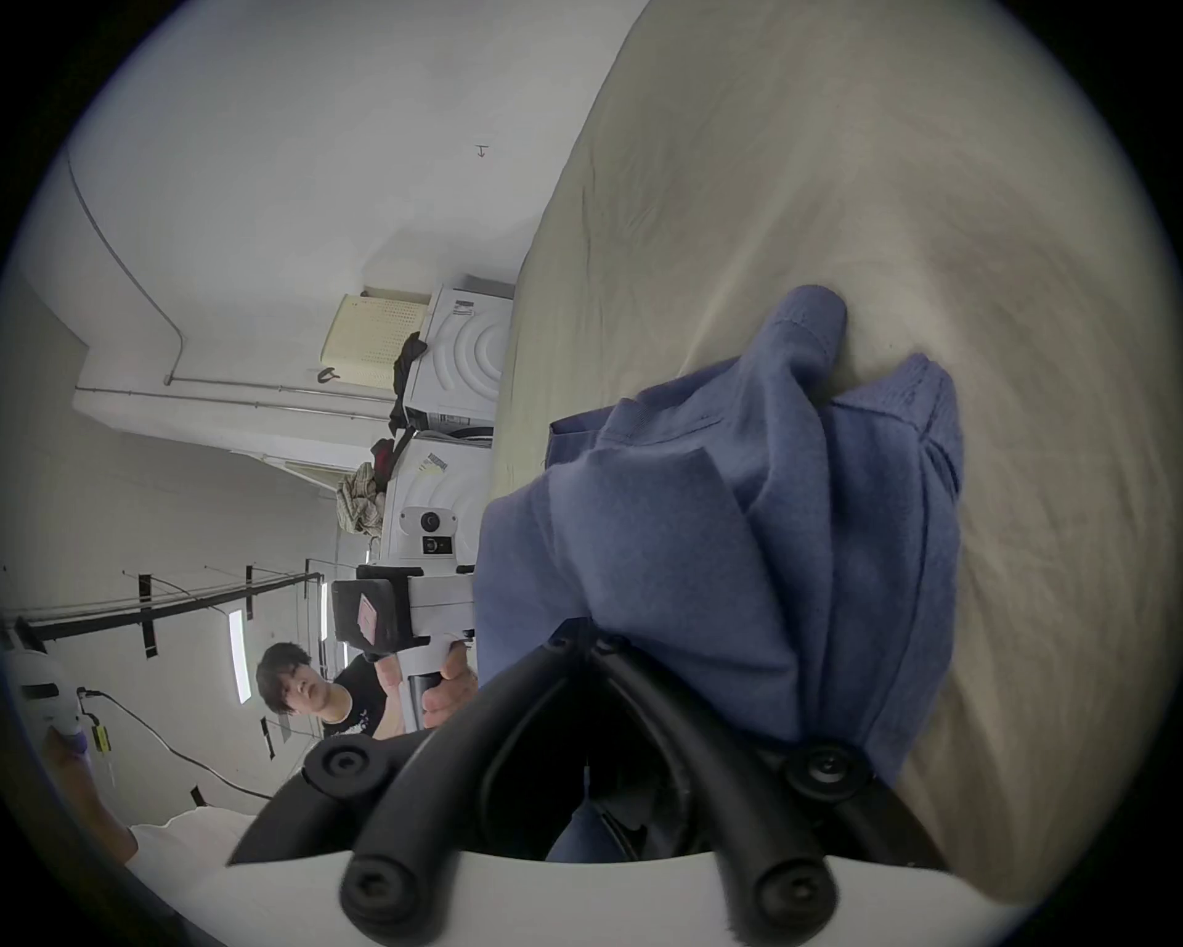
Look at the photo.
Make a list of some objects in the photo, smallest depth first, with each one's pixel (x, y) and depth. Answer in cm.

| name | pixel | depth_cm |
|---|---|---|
| beige crumpled clothing | [360, 506] | 96.6 |
| white washing machine | [434, 470] | 109.7 |
| black cloth | [382, 452] | 110.3 |
| black cloth | [413, 348] | 112.7 |
| white washing machine | [454, 385] | 116.7 |

